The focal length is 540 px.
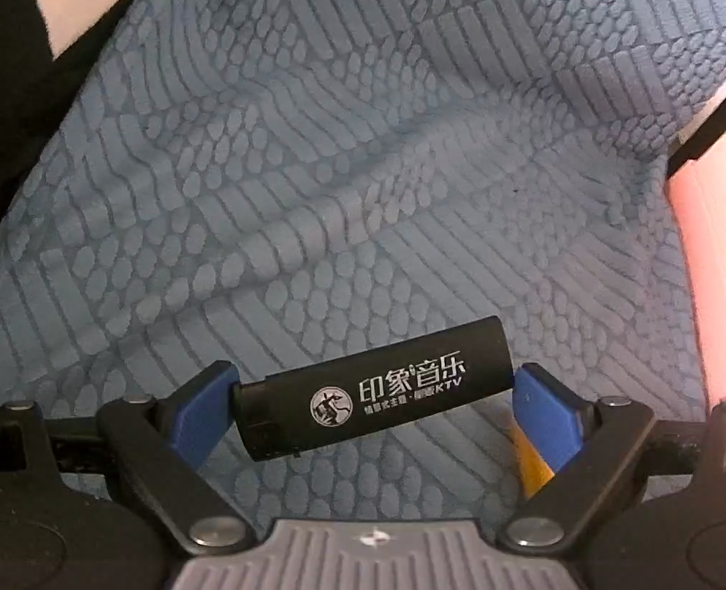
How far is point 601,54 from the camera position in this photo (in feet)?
0.987

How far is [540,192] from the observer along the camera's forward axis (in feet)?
0.904

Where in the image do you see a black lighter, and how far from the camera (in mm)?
[379,388], 131 mm

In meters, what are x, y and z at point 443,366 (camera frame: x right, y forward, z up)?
(0.020, 0.133, -0.018)

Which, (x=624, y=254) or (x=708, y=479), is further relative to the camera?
(x=624, y=254)

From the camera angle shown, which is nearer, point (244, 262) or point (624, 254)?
point (244, 262)

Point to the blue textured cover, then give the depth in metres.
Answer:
(379, 118), 0.258 metres

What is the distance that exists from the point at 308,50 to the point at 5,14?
0.506 feet

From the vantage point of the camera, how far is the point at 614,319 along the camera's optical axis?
24.6cm

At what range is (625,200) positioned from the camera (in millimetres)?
303

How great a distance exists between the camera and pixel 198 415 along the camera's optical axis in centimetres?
11.1

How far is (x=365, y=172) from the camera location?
0.773 ft

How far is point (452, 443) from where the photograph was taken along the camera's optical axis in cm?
18.9

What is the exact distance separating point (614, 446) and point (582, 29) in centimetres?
29.7

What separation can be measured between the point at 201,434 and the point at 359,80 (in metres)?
0.211

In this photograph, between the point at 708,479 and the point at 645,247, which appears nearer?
the point at 708,479

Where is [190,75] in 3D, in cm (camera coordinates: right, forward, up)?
(-7.8, 22.0, 9.6)

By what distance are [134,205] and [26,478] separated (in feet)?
0.447

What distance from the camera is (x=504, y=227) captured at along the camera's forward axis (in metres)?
0.251
